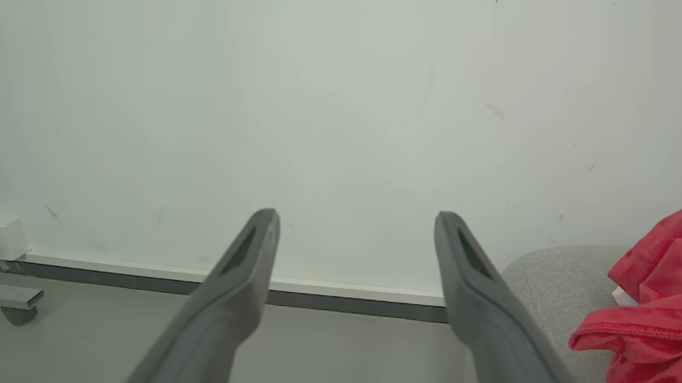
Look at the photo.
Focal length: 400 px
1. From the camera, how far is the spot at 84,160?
Approx. 79.3 centimetres.
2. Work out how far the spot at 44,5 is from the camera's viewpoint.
Approx. 68.3 centimetres.
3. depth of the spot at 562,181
Approx. 61.8 centimetres.
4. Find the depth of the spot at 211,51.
Approx. 65.3 centimetres.
